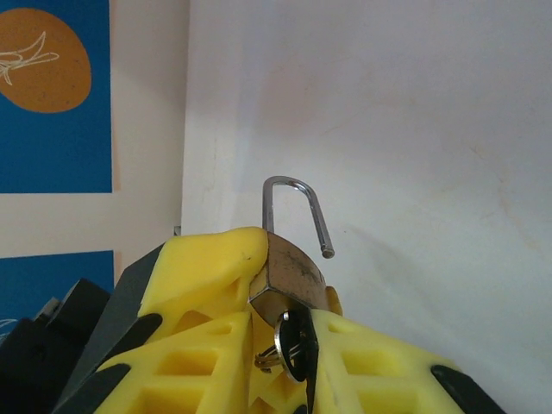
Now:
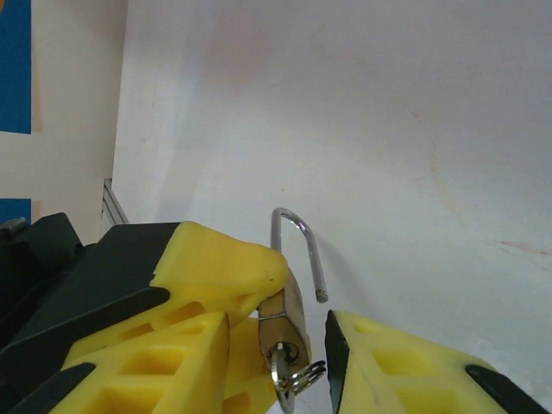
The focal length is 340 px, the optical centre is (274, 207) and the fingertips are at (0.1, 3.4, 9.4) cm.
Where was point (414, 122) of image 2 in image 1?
[474, 157]
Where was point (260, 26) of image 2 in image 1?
[309, 78]
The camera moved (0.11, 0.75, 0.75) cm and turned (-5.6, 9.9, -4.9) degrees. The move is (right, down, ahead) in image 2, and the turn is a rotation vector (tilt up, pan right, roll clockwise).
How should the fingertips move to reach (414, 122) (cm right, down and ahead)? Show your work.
In image 1: (474, 157)
Lens distortion: small
Corrected for the turn = (474, 157) rotated by (5.6, -9.9, 4.9) degrees = (409, 142)
Parallax in y = 142 - 122 = 20 px
Pixels from centre = 142 - 207 = -65 px
Depth = (focal length * move down - pixels from centre * move ahead) / parallax = (340 * 0.75 - (-65) * 0.75) / 20 = (255 - (-48.75)) / 20 = 303.75 / 20 = 15.2 cm
Right of the camera = (x - centre x) * depth / focal length = (414 - 274) * 15.2 / 340 = 6.3 cm
Down from the camera = (y - centre y) * depth / focal length = (122 - 207) * 15.2 / 340 = -3.8 cm
Offset = (right, down, depth) - fingertips = (6.3, -3.8, 15.2) - (0.1, 3.4, 9.4) = (6.2, -7.2, 5.8) cm
Between the fingers? no
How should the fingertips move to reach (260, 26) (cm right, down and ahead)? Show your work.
In image 1: (309, 78)
Lens distortion: small, but the parallax is too slight for a reliable depth
Depth by eye ~ 24.2 cm
Right of the camera = (x - centre x) * depth / focal length = (260 - 274) * 24.2 / 340 = -1.0 cm
Down from the camera = (y - centre y) * depth / focal length = (26 - 207) * 24.2 / 340 = -12.9 cm
Offset = (right, down, depth) - fingertips = (-1.0, -12.9, 24.2) - (0.1, 3.4, 9.4) = (-1.1, -16.3, 14.8) cm
Between the fingers? no
